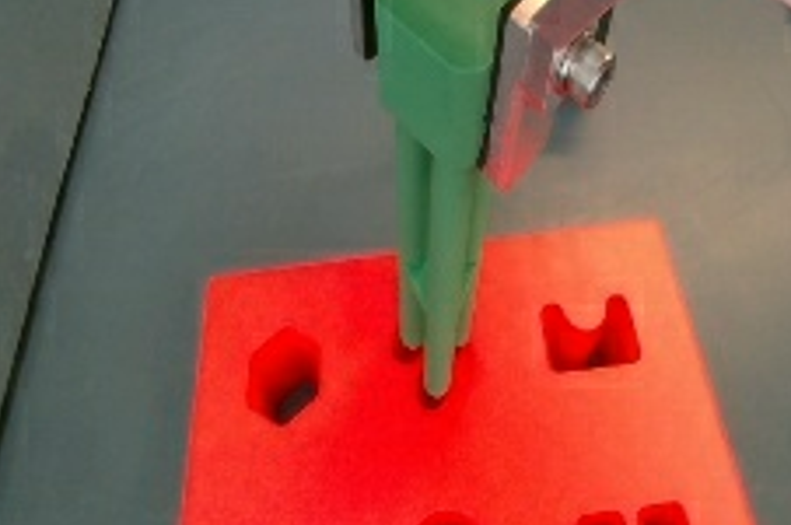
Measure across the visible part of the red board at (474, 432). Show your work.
True span ≈ 22.6 cm
Edge pixels: (194, 432), (722, 432)
Span in the image = 722 - 194 = 528 px
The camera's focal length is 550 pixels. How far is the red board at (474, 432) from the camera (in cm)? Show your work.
Distance = focal length × true span / span in the image = 550 × 22.6 / 528 = 23.5 cm
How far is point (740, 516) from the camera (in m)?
0.21
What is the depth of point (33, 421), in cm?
29.7
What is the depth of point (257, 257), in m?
0.34
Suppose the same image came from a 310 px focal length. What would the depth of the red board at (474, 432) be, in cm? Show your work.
Distance = focal length × true span / span in the image = 310 × 22.6 / 528 = 13.3 cm
